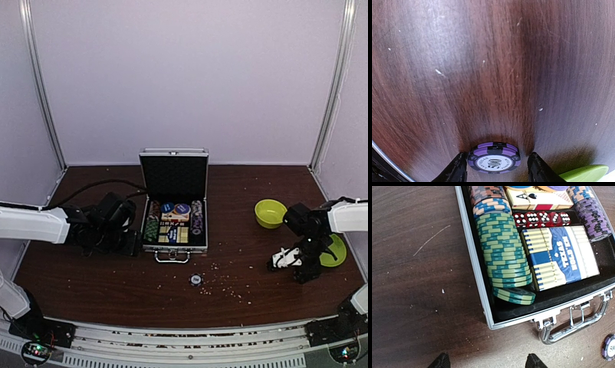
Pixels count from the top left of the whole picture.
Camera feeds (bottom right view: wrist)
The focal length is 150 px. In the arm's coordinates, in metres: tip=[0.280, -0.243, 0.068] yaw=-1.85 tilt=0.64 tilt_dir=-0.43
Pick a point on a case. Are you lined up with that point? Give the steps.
Case: at (473, 261)
Spot straight below the gripper: (481, 345)
Error right in the picture ~ -0.010 m
Error up in the picture ~ 0.077 m
Picture right, in the arm's axes = (cos(yaw), sin(yaw)) = (cos(-1.85), sin(-1.85)) = (-0.276, -0.961)
Picture up, in the arm's axes = (-sin(yaw), cos(yaw)) = (0.961, -0.276)
Move = error right * picture right + error up * picture up = -0.010 * (-0.276, -0.961) + 0.077 * (0.961, -0.276) = (0.077, -0.012) m
New position = tip + move = (0.280, -0.243) + (0.077, -0.012) = (0.357, -0.255) m
Length of the move = sqrt(0.077**2 + (-0.012)**2) = 0.078 m
Lined up (within 0.02 m)? 0.078 >= 0.02, so no
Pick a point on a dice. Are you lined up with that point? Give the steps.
Dice: at (541, 219)
Spot straight below the gripper: (481, 345)
Error right in the picture ~ 0.069 m
Error up in the picture ~ 0.138 m
Picture right, in the arm's axes = (cos(yaw), sin(yaw)) = (cos(-1.85), sin(-1.85)) = (-0.276, -0.961)
Picture up, in the arm's axes = (-sin(yaw), cos(yaw)) = (0.961, -0.276)
Move = error right * picture right + error up * picture up = 0.069 * (-0.276, -0.961) + 0.138 * (0.961, -0.276) = (0.114, -0.104) m
New position = tip + move = (0.280, -0.243) + (0.114, -0.104) = (0.394, -0.347) m
Length of the move = sqrt(0.114**2 + (-0.104)**2) = 0.154 m
Lined up (within 0.02 m)? 0.154 >= 0.02, so no
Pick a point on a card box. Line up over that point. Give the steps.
Card box: at (562, 256)
Spot straight below the gripper: (481, 345)
Error right in the picture ~ 0.083 m
Error up in the picture ~ 0.090 m
Picture right, in the arm's axes = (cos(yaw), sin(yaw)) = (cos(-1.85), sin(-1.85)) = (-0.276, -0.961)
Picture up, in the arm's axes = (-sin(yaw), cos(yaw)) = (0.961, -0.276)
Move = error right * picture right + error up * picture up = 0.083 * (-0.276, -0.961) + 0.090 * (0.961, -0.276) = (0.064, -0.105) m
New position = tip + move = (0.280, -0.243) + (0.064, -0.105) = (0.344, -0.348) m
Length of the move = sqrt(0.064**2 + (-0.105)**2) = 0.123 m
Lined up before moving (within 0.02 m)? 0.123 >= 0.02, so no
